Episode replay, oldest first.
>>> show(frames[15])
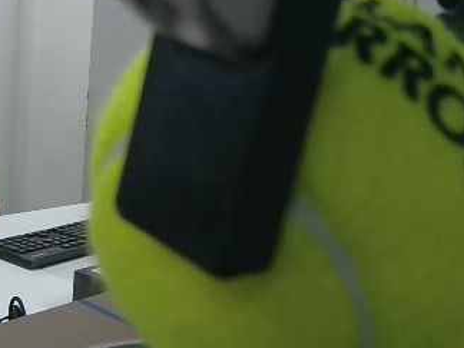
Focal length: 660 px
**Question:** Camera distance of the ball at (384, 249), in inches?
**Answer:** 3

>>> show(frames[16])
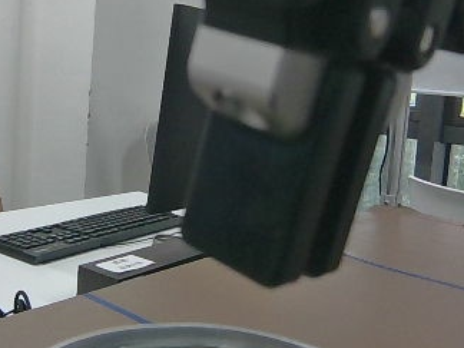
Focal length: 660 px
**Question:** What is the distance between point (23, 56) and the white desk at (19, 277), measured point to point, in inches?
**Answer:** 63

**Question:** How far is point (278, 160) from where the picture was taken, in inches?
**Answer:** 5

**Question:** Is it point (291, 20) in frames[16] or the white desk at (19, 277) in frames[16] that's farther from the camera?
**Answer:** white desk at (19, 277) in frames[16]

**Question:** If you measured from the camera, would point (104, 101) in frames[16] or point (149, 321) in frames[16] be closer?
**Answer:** point (149, 321) in frames[16]

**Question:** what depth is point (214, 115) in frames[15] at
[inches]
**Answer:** 3

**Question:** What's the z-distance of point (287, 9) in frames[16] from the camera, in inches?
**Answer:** 4

